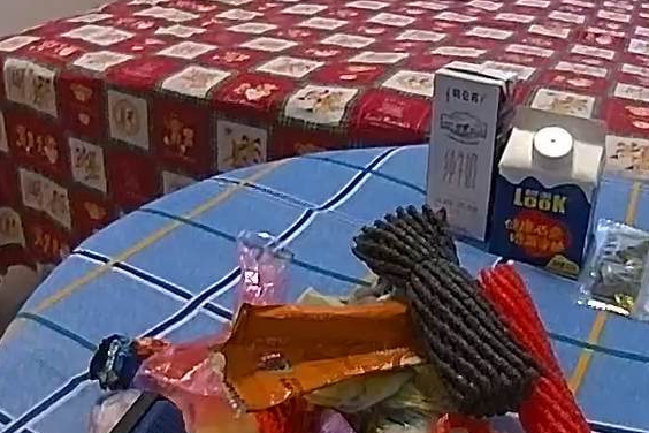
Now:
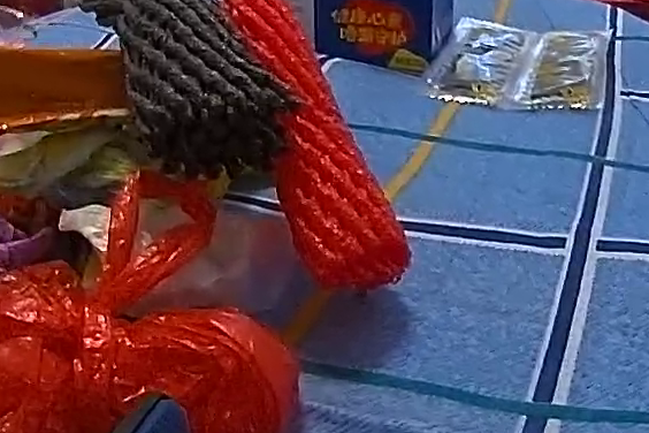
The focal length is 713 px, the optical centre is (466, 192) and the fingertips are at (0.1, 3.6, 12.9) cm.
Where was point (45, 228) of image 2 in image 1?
out of view
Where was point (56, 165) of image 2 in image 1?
[373, 394]
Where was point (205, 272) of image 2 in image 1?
out of view
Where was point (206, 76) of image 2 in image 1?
[495, 360]
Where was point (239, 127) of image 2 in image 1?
[514, 393]
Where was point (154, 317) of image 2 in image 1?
out of view
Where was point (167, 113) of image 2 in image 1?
[475, 387]
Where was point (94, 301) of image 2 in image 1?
out of view
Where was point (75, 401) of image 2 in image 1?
out of view
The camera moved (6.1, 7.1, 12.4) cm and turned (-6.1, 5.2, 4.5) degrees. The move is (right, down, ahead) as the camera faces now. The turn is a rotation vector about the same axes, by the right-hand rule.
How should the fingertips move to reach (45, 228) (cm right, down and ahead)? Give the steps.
In image 1: out of view, so can't triangulate
Depth ≈ 18.7 cm
Right of the camera ≈ -12.6 cm
Down from the camera ≈ 1.1 cm
Offset = (right, down, depth) - fingertips = (-12.6, 1.1, 18.7) - (0.1, 3.6, 12.9) = (-12.7, -2.5, 5.8) cm
Between the fingers? no
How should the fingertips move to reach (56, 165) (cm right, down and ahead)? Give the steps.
In image 1: (373, 394)
Lens distortion: too large to triangulate
Depth ≈ 19.2 cm
Right of the camera ≈ -12.5 cm
Down from the camera ≈ -0.8 cm
Offset = (right, down, depth) - fingertips = (-12.5, -0.8, 19.2) - (0.1, 3.6, 12.9) = (-12.6, -4.4, 6.3) cm
Between the fingers? no
